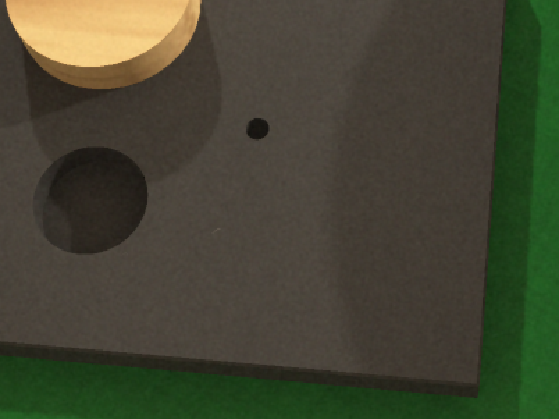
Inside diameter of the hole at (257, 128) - 0.4 cm
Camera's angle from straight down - 21°
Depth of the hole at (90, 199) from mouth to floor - 0.7 cm
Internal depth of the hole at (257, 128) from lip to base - 0.4 cm
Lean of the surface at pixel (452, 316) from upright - 90°
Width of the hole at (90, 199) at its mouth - 2.1 cm
